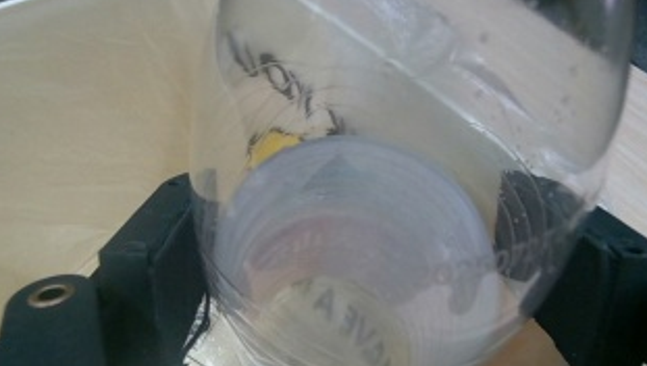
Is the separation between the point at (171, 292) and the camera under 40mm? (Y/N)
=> N
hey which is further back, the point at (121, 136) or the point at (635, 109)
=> the point at (635, 109)
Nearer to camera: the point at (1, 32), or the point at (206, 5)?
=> the point at (1, 32)
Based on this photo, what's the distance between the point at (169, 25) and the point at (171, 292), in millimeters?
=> about 114mm
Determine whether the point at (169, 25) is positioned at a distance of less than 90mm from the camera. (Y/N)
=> N
